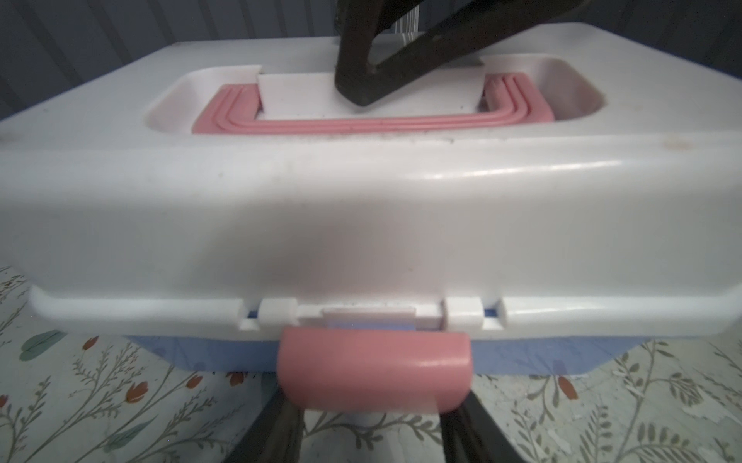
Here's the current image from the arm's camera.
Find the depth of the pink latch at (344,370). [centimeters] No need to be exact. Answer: Depth: 6 centimeters.
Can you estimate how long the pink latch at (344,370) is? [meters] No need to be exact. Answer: Maybe 0.05 meters.
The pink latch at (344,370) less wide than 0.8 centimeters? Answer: nope
